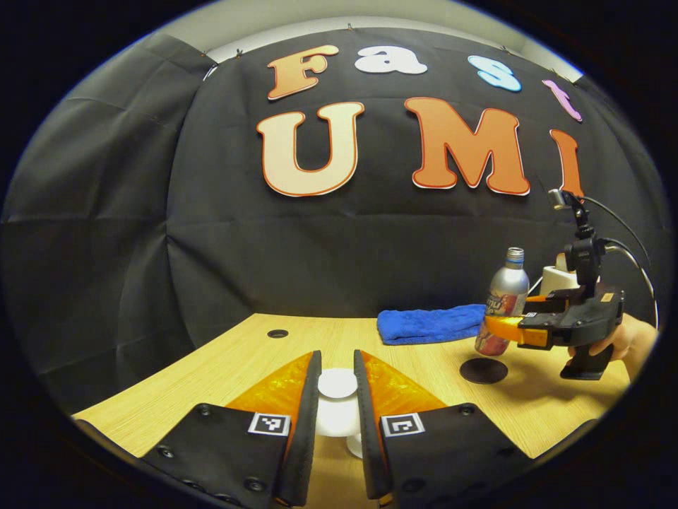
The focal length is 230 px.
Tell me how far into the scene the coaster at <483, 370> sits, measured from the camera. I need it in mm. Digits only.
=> 288
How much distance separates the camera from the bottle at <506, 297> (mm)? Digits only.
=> 250
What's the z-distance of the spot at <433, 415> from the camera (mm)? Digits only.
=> 60
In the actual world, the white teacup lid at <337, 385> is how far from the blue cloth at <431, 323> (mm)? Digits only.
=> 469
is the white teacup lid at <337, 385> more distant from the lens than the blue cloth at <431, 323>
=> nope
